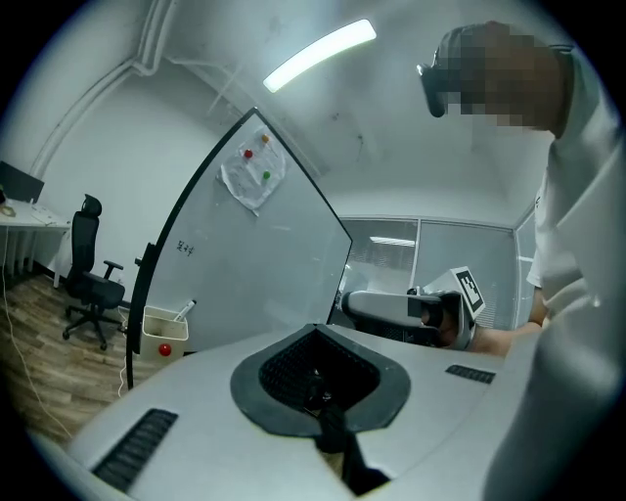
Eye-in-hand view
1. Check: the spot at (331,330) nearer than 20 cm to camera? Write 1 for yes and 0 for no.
1
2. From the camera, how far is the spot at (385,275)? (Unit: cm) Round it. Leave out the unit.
169
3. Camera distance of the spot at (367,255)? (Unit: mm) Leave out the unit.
1906
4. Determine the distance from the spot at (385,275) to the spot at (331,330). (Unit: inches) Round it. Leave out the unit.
72
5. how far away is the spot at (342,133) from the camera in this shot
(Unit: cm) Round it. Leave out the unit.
204
